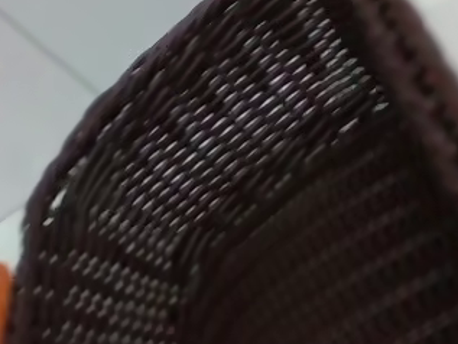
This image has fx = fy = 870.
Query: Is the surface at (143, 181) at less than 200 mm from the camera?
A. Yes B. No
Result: B
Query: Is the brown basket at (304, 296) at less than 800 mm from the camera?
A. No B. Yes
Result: B
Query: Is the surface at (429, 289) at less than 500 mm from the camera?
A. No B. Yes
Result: B
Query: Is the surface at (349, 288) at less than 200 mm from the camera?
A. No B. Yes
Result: A
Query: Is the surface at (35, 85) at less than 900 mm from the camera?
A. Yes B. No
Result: A
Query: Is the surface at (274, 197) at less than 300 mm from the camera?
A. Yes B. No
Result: B
